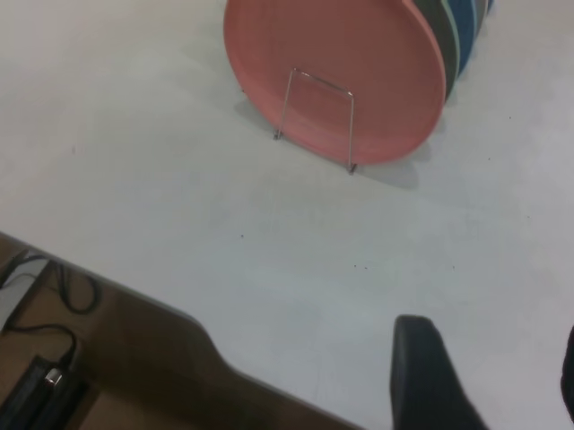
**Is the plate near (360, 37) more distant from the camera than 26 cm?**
Yep.

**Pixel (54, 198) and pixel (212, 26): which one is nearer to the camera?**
Pixel (54, 198).

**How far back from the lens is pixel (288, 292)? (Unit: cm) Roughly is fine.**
About 47 cm.

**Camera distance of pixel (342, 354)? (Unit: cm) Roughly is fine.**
About 45 cm.

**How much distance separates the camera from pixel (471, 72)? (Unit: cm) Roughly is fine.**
About 59 cm.

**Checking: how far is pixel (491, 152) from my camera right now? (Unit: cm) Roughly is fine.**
About 54 cm.

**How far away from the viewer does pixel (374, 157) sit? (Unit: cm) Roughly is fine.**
About 51 cm.

